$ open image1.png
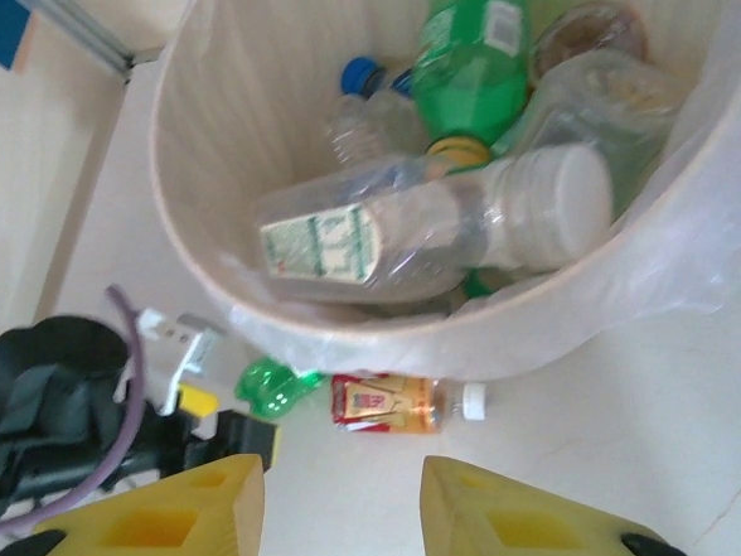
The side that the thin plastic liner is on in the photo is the left.
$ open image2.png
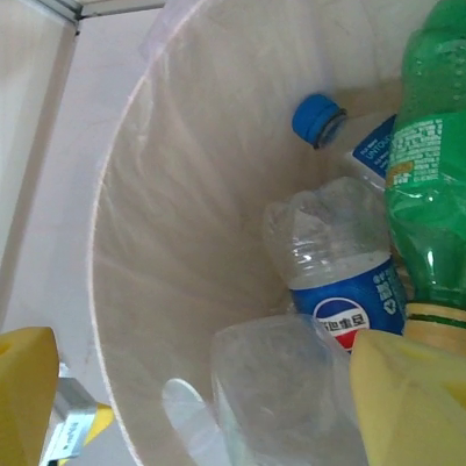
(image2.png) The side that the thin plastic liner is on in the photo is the right.
